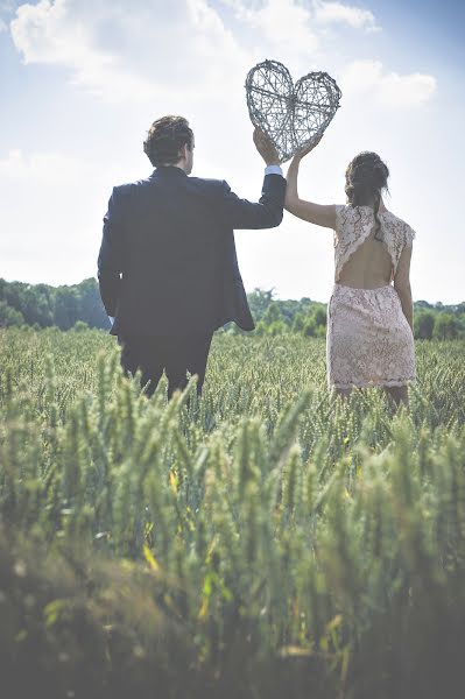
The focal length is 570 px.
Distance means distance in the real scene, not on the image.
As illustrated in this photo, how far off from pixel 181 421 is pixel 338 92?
2.86m

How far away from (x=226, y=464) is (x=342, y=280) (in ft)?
10.9

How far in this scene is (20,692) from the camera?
2.77 ft

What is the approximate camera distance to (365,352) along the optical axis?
4191 mm

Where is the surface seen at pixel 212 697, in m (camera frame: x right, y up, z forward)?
(-0.03, -0.54, 0.87)

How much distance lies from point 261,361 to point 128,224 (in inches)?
210

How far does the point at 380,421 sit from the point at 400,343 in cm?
214

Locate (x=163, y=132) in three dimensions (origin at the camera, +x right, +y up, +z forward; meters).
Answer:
(-0.41, 1.29, 3.37)

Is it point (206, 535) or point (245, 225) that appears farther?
point (245, 225)

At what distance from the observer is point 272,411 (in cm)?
261

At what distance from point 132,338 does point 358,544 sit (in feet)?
8.25

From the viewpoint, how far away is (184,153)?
11.3 feet

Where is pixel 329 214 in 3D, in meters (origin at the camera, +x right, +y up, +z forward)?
(0.71, 0.98, 4.14)

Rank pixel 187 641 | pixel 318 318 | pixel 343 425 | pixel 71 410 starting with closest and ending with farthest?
pixel 187 641
pixel 71 410
pixel 343 425
pixel 318 318

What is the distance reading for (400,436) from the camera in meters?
0.96

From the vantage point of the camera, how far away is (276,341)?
44.0ft

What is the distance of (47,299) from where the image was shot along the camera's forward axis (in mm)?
70625

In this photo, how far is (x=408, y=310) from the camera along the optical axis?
4309 millimetres

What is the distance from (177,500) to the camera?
4.32 feet

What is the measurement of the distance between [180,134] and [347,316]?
69.8 inches

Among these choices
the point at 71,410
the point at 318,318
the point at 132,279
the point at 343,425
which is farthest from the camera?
the point at 318,318

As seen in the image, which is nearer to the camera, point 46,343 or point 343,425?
point 343,425
